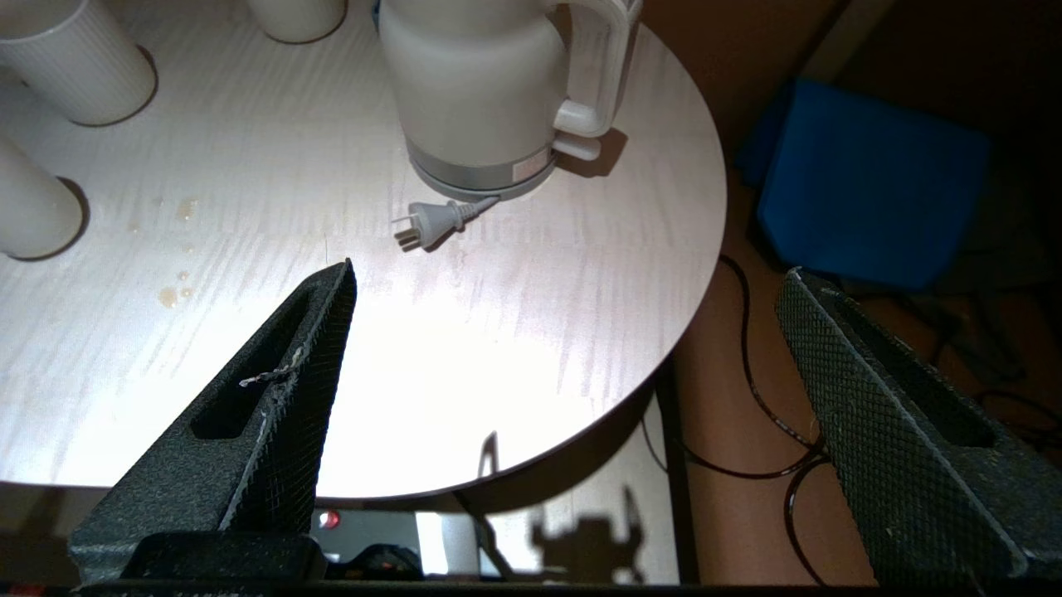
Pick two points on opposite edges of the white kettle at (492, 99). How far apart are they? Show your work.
True size ~ 16.2 cm
Opposite edges: (397, 99), (618, 99)
Apparent size = 618 - 397 = 221 px
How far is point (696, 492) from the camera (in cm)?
69.4
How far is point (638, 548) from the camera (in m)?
0.940
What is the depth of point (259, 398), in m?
0.081
